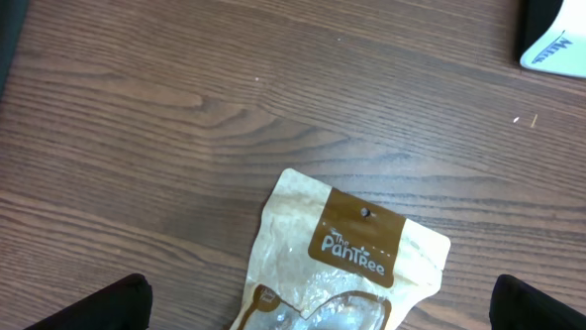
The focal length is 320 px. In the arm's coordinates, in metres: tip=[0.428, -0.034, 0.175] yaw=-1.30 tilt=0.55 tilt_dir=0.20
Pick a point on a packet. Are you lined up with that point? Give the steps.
Packet: pixel (347, 262)
Where the gripper would land: (306, 237)
Offset right in the image ≈ 0.034 m
Offset up in the image ≈ -0.019 m
Image right, in the arm's axes = (cos(yaw), sin(yaw)) = (cos(-1.30), sin(-1.30)) = (0.267, -0.964)
Image up, in the arm's axes = (-sin(yaw), cos(yaw)) = (0.964, 0.267)
Move = offset right * image right + offset up * image up = 0.034 * (0.267, -0.964) + (-0.019) * (0.964, 0.267) = (-0.009, -0.038) m
Goal = tip + move = (0.428, -0.034) + (-0.009, -0.038) = (0.419, -0.072) m
Length of the move = sqrt((-0.009)^2 + (-0.038)^2) = 0.039 m
Lined up (within 0.02 m)? 0.039 >= 0.02, so no
